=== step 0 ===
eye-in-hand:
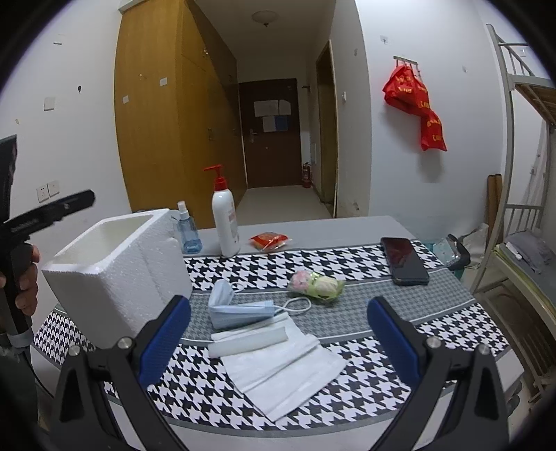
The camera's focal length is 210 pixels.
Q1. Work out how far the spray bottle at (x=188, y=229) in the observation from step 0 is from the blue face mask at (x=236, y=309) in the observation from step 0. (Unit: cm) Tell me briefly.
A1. About 28.2 centimeters, straight-line.

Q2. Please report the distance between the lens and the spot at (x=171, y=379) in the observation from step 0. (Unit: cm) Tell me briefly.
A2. Approximately 20.4 centimeters.

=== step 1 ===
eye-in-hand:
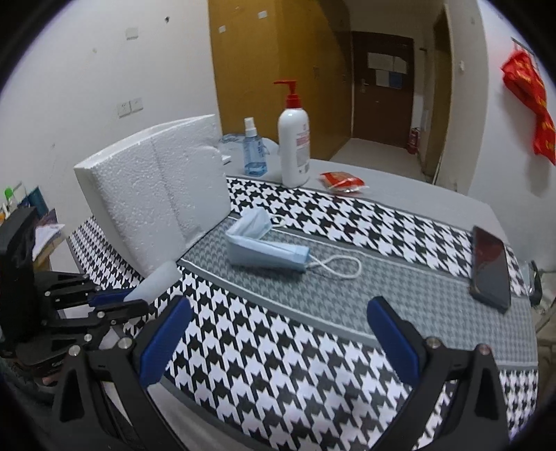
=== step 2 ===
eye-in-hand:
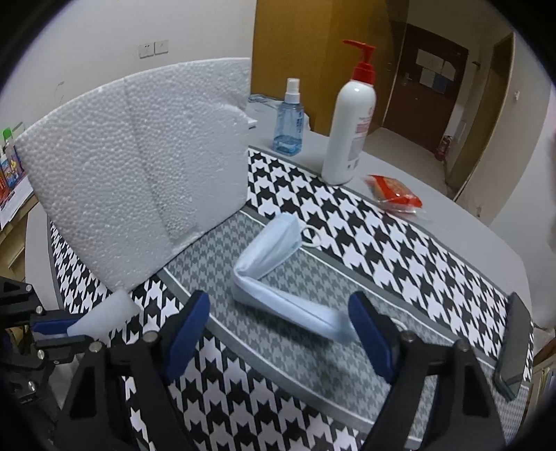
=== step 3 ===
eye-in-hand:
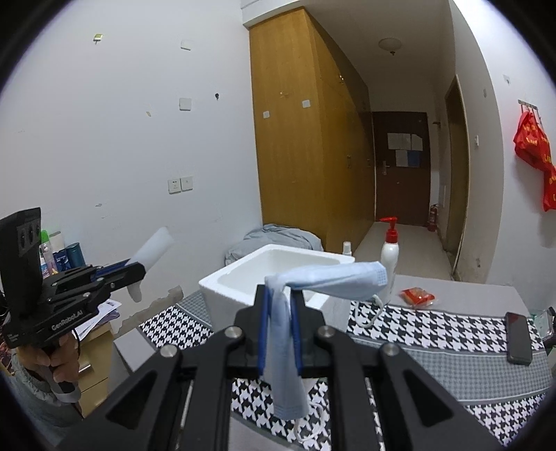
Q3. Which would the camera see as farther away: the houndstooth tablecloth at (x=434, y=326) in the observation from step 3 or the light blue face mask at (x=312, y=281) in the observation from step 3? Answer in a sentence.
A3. The houndstooth tablecloth is the farther one.

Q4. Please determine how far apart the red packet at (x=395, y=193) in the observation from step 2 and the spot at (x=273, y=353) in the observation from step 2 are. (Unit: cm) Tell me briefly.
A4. About 24.2 centimeters.

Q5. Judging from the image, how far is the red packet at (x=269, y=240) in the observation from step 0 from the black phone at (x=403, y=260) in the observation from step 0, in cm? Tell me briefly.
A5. About 29.5 centimeters.

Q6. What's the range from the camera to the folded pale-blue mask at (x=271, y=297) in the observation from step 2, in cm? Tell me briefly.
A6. Looks like 12.4 centimeters.

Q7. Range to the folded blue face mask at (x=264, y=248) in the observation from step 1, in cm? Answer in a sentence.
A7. The camera is 21.0 centimeters from the folded blue face mask at (x=264, y=248) in the observation from step 1.

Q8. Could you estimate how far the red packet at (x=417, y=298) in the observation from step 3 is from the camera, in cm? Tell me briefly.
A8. Depth: 39.7 centimeters.

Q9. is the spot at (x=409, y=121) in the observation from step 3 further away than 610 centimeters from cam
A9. no

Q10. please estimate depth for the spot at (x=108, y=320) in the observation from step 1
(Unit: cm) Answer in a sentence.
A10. Its depth is about 12.6 centimeters.

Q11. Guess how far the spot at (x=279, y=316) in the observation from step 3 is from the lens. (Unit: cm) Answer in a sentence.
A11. I'd estimate 9.9 centimeters.

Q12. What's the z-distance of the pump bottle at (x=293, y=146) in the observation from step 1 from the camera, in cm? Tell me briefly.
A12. 33.9 centimeters or so.

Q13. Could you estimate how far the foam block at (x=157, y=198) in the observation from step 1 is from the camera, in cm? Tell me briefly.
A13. 20.7 centimeters, roughly.

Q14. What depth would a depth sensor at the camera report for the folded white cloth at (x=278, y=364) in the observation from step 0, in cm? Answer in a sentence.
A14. That's 23.0 centimeters.

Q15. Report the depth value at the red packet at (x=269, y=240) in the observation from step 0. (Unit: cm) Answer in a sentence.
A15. I'd say 47.8 centimeters.

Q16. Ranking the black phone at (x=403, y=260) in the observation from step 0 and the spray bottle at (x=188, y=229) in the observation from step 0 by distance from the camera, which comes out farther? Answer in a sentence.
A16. The farther one is the spray bottle.

